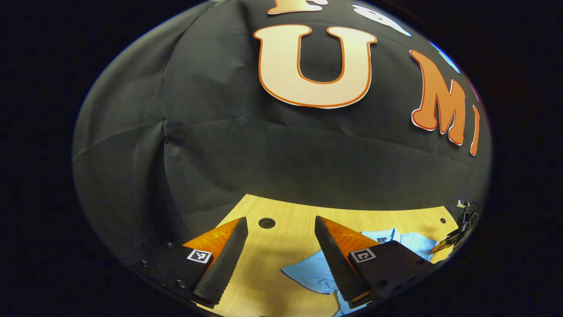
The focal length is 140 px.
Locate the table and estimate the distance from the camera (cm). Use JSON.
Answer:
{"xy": [286, 233], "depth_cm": 35.5}

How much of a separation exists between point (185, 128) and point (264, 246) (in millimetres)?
437

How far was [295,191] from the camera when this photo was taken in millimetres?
450

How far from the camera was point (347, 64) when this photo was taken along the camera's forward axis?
8.80 inches

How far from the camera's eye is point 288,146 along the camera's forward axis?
0.377 m

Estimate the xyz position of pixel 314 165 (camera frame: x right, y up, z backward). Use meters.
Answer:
(0.091, -0.010, -0.386)

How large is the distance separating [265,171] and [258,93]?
0.265m

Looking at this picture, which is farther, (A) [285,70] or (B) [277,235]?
(B) [277,235]

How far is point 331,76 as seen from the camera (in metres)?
0.256

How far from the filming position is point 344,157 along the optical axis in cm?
34.9

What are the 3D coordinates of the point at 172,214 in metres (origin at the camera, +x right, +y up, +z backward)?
(-0.401, -0.218, -0.368)

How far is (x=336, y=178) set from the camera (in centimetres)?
38.8

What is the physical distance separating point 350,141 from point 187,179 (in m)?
0.507

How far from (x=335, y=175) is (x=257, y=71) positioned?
39.8 cm

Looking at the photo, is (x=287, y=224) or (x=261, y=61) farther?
(x=287, y=224)

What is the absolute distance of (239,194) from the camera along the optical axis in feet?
1.602

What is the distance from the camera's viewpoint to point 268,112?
1.154ft
